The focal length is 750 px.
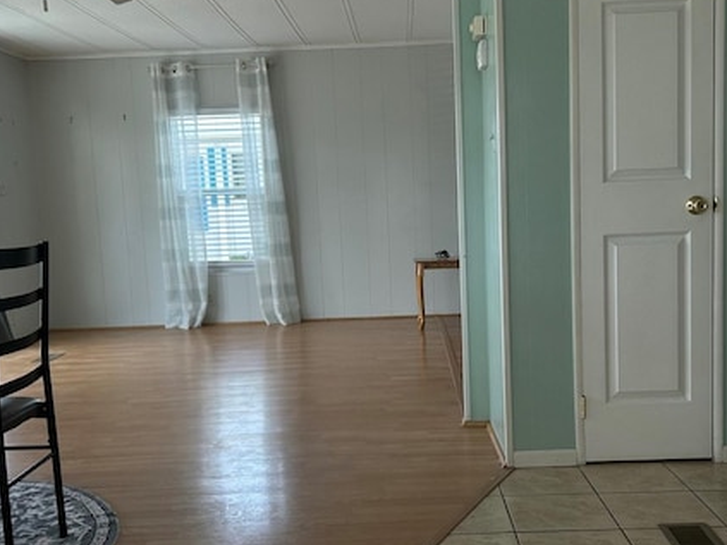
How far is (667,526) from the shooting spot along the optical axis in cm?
225

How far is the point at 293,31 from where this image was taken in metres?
6.12

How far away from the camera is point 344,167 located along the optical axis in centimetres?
674

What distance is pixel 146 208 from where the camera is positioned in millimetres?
6865

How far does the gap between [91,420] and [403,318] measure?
338cm

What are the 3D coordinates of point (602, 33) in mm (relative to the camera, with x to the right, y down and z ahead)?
(848, -845, 2675)

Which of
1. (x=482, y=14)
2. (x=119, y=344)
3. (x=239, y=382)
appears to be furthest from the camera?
(x=119, y=344)

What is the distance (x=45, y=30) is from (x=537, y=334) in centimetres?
476

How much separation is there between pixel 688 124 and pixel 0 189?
216 inches

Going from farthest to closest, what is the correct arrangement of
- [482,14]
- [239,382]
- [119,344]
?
[119,344] > [239,382] > [482,14]

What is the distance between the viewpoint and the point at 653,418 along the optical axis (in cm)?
276

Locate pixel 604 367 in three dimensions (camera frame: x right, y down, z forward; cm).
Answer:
(90, 35, 276)

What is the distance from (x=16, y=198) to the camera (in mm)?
6494

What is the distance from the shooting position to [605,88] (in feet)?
8.84

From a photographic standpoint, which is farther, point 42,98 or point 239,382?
point 42,98

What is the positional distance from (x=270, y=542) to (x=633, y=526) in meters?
1.13

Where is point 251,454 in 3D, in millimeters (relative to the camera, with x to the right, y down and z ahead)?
(-481, 786, 3205)

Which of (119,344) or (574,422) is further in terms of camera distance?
(119,344)

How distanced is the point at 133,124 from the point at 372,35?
2277mm

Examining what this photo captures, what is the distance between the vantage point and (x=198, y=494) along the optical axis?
2764 millimetres

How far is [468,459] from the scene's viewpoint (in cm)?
296

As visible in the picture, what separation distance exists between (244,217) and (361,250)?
109 centimetres
